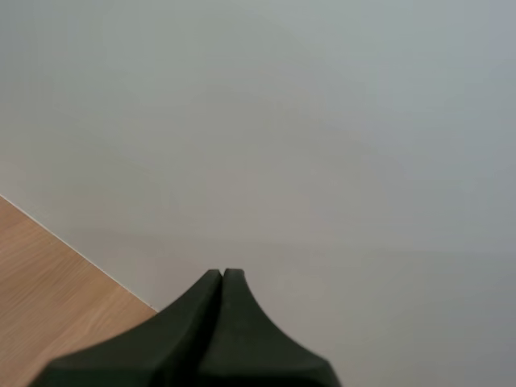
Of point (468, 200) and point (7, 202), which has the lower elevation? Point (7, 202).
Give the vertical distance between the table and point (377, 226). 35.0 cm.
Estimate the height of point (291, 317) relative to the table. 17.7 cm.
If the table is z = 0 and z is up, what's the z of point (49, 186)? 10.7 cm.
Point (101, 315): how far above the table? 0.0 cm.
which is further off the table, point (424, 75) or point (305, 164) Point (424, 75).
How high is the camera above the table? 48.9 cm.
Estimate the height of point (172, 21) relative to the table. 41.4 cm.
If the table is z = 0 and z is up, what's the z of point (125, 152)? 25.5 cm.
